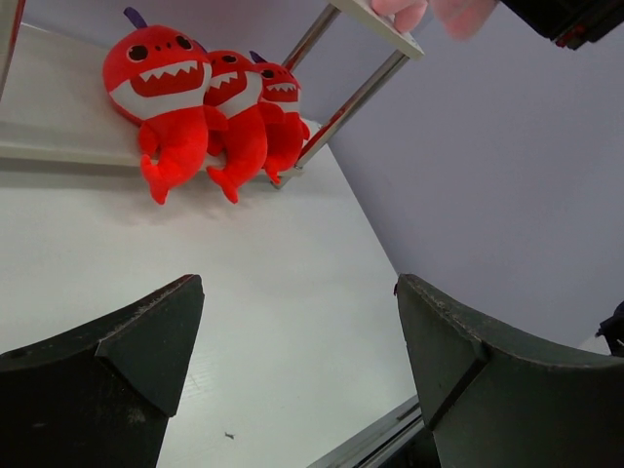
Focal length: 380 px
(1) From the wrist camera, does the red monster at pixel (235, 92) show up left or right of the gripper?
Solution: left
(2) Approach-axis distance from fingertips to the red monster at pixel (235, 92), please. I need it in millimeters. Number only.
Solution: 408
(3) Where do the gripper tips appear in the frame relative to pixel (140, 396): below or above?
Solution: above
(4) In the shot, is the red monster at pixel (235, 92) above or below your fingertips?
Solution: above
